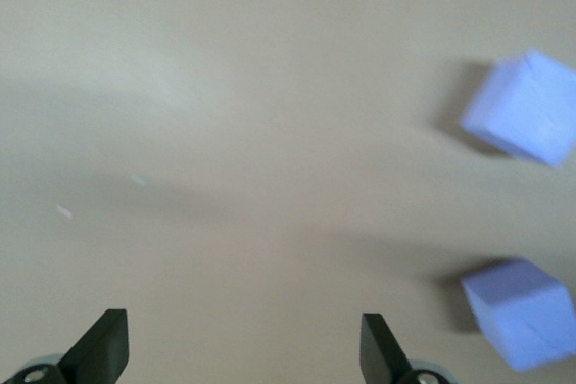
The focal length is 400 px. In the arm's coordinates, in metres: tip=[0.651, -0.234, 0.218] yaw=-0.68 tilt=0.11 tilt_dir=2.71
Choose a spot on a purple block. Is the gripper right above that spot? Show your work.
Purple block: pixel (524, 310)
Going straight down, the gripper lands at: (284, 220)
Error right in the picture ≈ 0.193 m
Error up in the picture ≈ -0.060 m
Picture right, in the arm's axes = (cos(yaw), sin(yaw)) = (cos(-0.68), sin(-0.68)) = (0.778, -0.629)
Picture up, in the arm's axes = (-sin(yaw), cos(yaw)) = (0.629, 0.778)
Move = error right · picture right + error up · picture up = 0.193 · (0.778, -0.629) + (-0.060) · (0.629, 0.778) = (0.112, -0.168) m
Target = tip + move = (0.651, -0.234) + (0.112, -0.168) = (0.763, -0.402) m
Length of the move = √(0.112² + (-0.168)²) = 0.202 m
Lined up (within 0.02 m)? 0.202 ≥ 0.02, so no
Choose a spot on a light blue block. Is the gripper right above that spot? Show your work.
Light blue block: pixel (530, 109)
Going straight down, the gripper lands at: (284, 220)
Error right in the picture ≈ 0.186 m
Error up in the picture ≈ 0.095 m
Picture right, in the arm's axes = (cos(yaw), sin(yaw)) = (cos(-0.68), sin(-0.68)) = (0.778, -0.629)
Picture up, in the arm's axes = (-sin(yaw), cos(yaw)) = (0.629, 0.778)
Move = error right · picture right + error up · picture up = 0.186 · (0.778, -0.629) + 0.095 · (0.629, 0.778) = (0.204, -0.043) m
Target = tip + move = (0.651, -0.234) + (0.204, -0.043) = (0.855, -0.277) m
Length of the move = √(0.204² + (-0.043)²) = 0.208 m
Lined up (within 0.02 m)? 0.208 ≥ 0.02, so no
